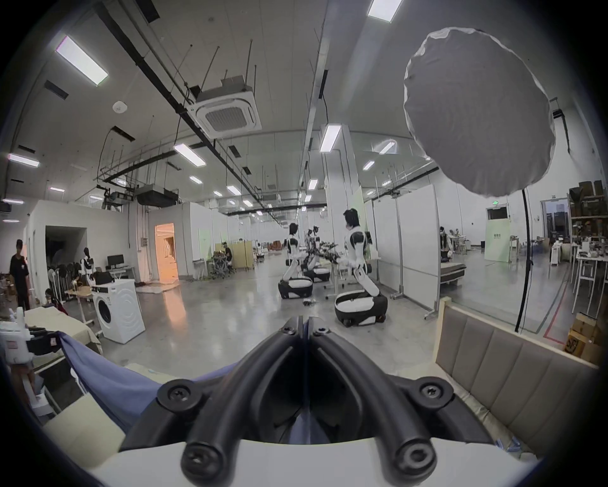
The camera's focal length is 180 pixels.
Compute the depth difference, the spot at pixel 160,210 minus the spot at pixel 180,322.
352 cm
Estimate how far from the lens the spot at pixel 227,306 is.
341 cm
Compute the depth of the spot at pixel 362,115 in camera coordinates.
485 cm
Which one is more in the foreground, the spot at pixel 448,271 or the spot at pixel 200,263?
the spot at pixel 448,271
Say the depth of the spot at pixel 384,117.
479 cm
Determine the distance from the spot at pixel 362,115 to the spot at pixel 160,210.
865 cm
